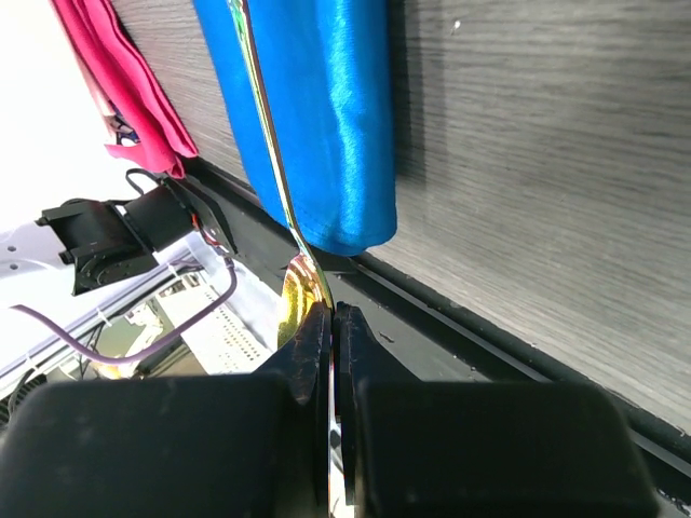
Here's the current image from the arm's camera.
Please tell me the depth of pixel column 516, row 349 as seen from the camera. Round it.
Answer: about 7 inches
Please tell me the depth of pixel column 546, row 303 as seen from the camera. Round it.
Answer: about 5 inches
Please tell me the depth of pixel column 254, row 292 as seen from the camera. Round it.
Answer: about 22 inches
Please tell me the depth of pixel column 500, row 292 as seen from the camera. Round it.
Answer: about 6 inches
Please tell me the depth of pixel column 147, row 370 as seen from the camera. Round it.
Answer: about 57 inches
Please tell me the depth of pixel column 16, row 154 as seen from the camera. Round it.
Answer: about 24 inches
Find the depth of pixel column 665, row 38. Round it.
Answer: about 3 inches
